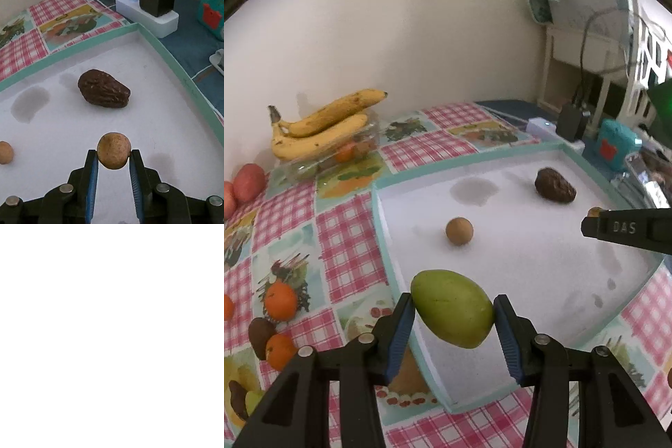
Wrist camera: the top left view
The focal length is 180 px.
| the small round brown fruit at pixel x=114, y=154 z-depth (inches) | 4 |
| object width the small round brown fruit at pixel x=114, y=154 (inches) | 1 |
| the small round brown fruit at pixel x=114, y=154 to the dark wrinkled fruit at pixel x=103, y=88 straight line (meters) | 0.08 |
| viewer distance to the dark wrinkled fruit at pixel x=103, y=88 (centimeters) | 17 |
